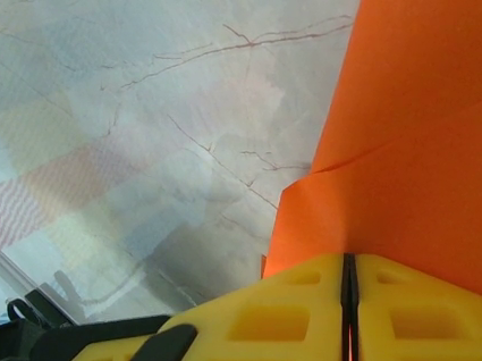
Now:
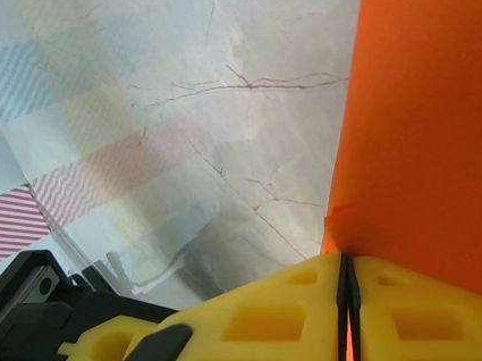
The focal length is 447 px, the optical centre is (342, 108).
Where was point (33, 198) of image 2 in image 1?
out of view
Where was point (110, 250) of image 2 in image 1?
[61, 267]
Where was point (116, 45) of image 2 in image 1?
[85, 22]
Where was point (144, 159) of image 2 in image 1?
[113, 150]
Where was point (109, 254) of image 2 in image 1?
[57, 273]
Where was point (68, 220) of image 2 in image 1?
[9, 240]
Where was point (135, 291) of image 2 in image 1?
[88, 311]
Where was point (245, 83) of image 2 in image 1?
[246, 41]
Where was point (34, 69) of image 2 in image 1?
out of view
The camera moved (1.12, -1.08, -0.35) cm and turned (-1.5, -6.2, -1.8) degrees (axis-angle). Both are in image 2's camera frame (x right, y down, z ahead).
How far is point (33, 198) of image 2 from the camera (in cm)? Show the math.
In image 1: out of view, so can't triangulate
Depth by eye: about 58.4 cm
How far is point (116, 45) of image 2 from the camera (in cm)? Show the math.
In image 1: (85, 22)
Lens distortion: small
With the camera's turn undone = (85, 22) rotated by (1.5, 6.2, 1.8) degrees = (147, 8)
Shift in y = 8 - 45 = -37 px
Pixels from centre = 8 - 108 = -100 px
Depth = (focal length * move down - pixels from centre * move ahead) / shift = (447 * (-1.08) - (-100) * (-0.35)) / (-37) = (-482.76 - 35) / (-37) = -517.76 / (-37) = 14.0 cm
